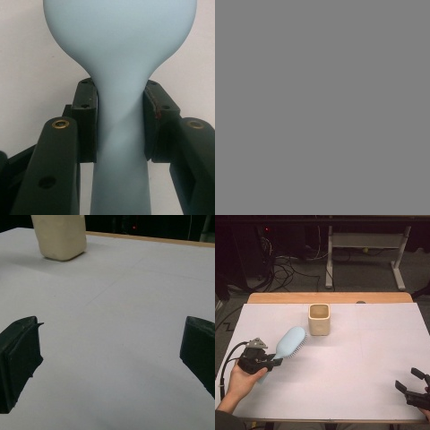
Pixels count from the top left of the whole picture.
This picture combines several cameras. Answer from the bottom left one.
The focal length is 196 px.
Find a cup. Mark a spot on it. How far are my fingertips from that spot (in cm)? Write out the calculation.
Where the fingertips would meet: pixel (109, 333), depth ~ 11.2 cm
Cup: pixel (59, 235), depth ~ 35.0 cm
Ahead = object depth - fingertip depth = 35.0 - 11.2 = 23.8 cm
Right of the fingertips ~ -7.2 cm
Down from the fingertips ~ -16.4 cm
Straight-line distance = sqrt(ahead**2 + right**2 + down**2) = sqrt(23.8**2 + (-7.2)**2 + (-16.4)**2) = 29.8 cm
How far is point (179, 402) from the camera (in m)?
0.145
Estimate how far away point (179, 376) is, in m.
0.162
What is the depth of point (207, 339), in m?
0.081
